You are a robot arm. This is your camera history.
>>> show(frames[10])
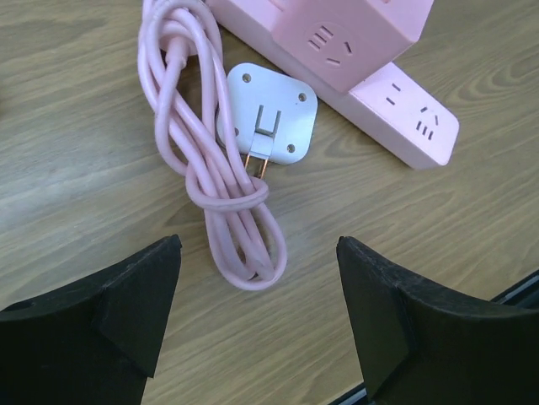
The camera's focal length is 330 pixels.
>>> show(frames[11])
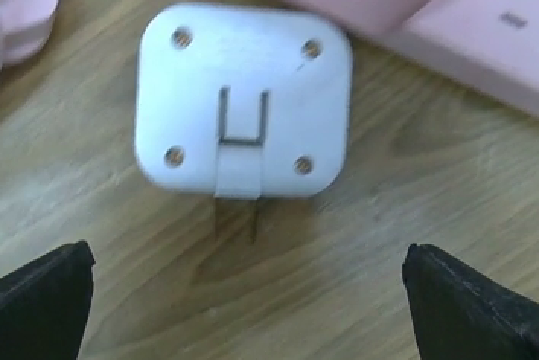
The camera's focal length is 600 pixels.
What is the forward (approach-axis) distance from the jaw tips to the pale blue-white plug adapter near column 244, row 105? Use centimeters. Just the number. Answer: 5.3
